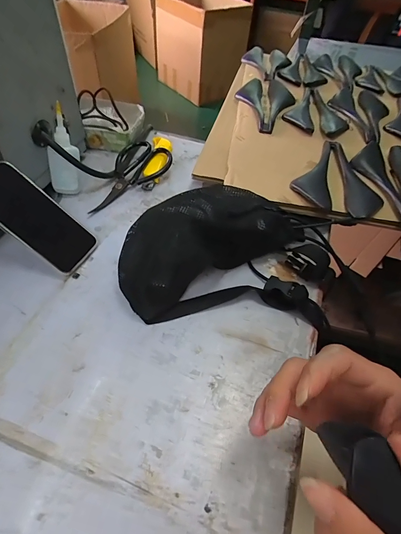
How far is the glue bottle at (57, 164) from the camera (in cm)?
50.7
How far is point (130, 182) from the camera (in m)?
0.542
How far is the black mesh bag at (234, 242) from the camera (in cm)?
43.5
